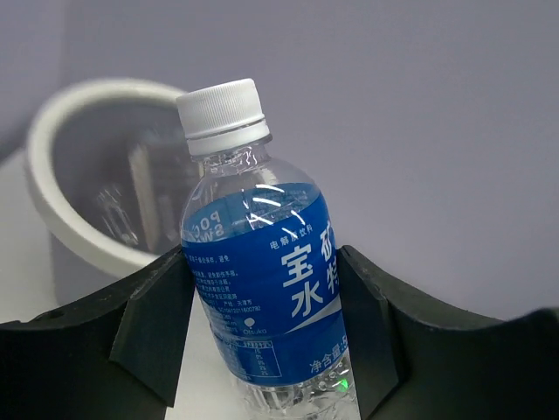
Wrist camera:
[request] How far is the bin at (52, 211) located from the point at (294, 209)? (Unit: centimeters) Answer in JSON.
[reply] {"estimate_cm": 22.3}
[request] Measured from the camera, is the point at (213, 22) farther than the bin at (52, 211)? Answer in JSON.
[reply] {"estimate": true}
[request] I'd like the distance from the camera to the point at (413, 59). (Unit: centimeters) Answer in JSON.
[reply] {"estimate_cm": 51.3}
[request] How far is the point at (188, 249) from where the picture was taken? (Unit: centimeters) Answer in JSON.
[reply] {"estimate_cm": 12.7}
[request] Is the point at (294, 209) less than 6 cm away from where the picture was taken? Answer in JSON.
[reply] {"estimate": false}
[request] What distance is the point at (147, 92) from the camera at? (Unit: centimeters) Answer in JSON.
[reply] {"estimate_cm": 40.1}
